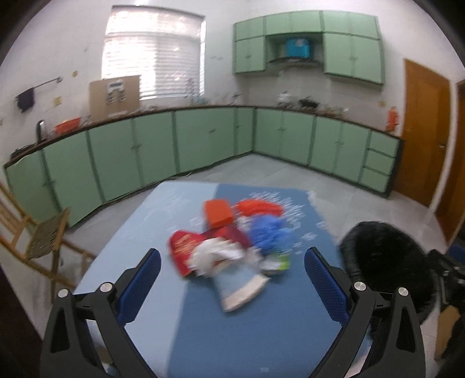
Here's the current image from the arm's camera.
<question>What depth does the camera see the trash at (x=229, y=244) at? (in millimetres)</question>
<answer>280 millimetres</answer>
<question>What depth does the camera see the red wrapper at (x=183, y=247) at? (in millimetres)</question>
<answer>322 millimetres</answer>
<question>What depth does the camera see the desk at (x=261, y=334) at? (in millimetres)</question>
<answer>206 millimetres</answer>
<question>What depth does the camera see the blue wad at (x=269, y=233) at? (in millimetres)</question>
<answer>312 millimetres</answer>
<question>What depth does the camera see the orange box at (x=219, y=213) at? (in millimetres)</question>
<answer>428 millimetres</answer>
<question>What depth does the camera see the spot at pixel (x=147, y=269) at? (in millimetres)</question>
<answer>90 millimetres</answer>
